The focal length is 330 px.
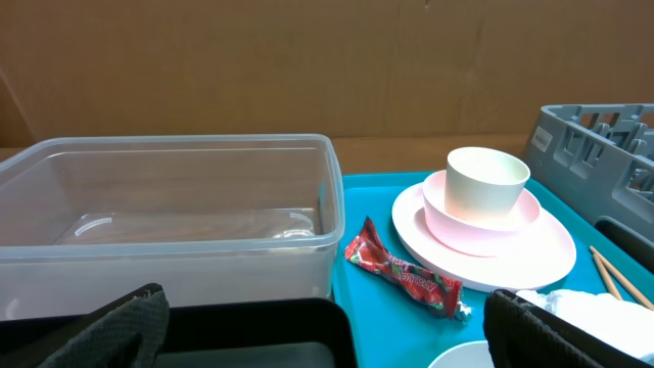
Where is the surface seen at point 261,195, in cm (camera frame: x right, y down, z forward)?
(-8.2, 1.3, 40.6)

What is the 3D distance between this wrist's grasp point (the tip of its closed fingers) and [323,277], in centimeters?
16.0

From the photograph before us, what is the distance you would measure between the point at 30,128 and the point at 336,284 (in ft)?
2.027

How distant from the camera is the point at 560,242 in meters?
0.337

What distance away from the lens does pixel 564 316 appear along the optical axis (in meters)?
0.242

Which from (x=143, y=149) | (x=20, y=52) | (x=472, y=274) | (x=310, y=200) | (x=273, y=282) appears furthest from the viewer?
(x=20, y=52)

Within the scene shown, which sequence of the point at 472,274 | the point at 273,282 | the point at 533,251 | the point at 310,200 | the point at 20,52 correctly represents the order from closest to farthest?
the point at 273,282 → the point at 472,274 → the point at 533,251 → the point at 310,200 → the point at 20,52

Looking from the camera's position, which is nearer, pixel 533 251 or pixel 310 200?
pixel 533 251

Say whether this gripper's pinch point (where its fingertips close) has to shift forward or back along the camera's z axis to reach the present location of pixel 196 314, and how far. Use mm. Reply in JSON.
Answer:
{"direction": "forward", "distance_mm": 142}

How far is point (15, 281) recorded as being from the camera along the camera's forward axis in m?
0.225

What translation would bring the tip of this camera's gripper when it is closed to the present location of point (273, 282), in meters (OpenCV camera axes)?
(-0.040, 0.039, 0.152)

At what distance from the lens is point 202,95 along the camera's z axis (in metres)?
0.563

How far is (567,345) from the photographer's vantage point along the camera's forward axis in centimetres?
6.4

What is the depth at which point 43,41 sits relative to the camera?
0.502m

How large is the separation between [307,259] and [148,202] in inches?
10.18

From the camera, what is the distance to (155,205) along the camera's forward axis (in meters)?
0.399

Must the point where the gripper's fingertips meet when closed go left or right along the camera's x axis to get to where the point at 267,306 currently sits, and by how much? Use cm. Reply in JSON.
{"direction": "left", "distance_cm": 4.3}

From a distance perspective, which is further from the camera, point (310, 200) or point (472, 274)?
point (310, 200)

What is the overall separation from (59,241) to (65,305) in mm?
153

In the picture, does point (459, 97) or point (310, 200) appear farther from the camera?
point (459, 97)

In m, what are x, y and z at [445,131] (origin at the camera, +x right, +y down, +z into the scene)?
(0.223, -0.103, 0.636)

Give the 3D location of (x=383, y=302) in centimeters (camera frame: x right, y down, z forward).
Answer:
(4.9, 10.4, 29.5)

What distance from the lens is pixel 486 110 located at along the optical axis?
0.621 metres

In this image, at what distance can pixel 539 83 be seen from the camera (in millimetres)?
604

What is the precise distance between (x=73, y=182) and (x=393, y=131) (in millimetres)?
495

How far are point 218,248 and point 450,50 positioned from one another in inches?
20.23

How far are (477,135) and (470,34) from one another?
0.611ft
